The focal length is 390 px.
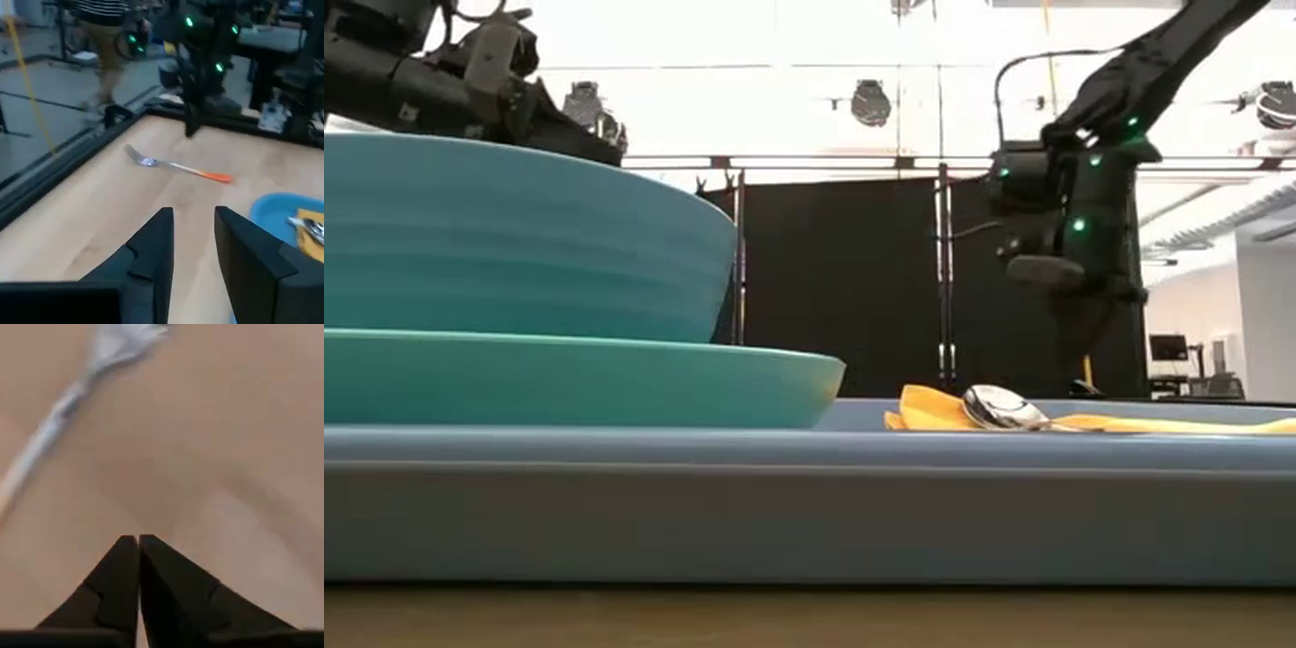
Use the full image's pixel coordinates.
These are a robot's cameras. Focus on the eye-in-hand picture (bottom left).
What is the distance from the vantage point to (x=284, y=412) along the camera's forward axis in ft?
0.535

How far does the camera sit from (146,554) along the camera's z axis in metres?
0.091

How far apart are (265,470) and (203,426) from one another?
3.1 cm

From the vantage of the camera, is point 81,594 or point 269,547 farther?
point 269,547

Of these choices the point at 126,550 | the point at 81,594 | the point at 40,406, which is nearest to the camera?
the point at 81,594

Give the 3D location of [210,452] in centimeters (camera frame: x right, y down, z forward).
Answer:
(1.9, -1.3, 16.0)

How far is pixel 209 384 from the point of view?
0.157 meters

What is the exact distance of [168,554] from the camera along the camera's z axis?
9.2 centimetres

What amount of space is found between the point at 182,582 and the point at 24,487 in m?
0.097

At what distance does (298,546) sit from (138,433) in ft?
0.263

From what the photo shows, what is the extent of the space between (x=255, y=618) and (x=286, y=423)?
0.115 metres

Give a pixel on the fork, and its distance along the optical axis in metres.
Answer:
(29, 455), 0.150 metres

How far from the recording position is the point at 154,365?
153 millimetres

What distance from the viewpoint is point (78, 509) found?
155 mm

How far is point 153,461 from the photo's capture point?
0.157 metres

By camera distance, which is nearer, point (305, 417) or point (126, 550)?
point (126, 550)

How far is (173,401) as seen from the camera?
0.512 feet

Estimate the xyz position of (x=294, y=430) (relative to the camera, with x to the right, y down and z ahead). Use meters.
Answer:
(0.052, -0.022, 0.164)
